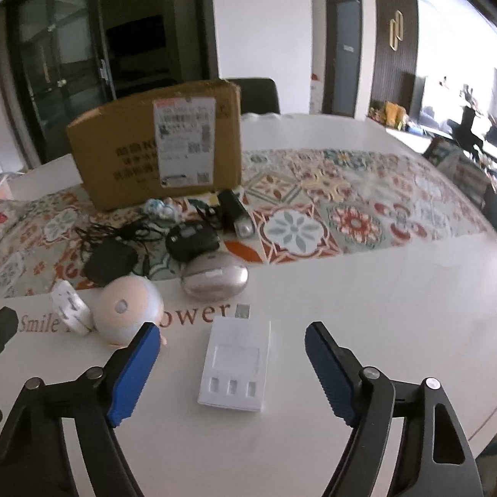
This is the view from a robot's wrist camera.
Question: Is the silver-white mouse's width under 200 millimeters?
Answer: yes

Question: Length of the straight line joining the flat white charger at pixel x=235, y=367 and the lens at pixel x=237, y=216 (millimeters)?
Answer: approximately 160 millimeters

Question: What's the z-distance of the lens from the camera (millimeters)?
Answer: approximately 258 millimeters

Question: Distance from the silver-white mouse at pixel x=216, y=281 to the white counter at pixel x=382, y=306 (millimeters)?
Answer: approximately 171 millimeters

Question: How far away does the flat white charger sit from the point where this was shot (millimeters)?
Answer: approximately 166 millimeters

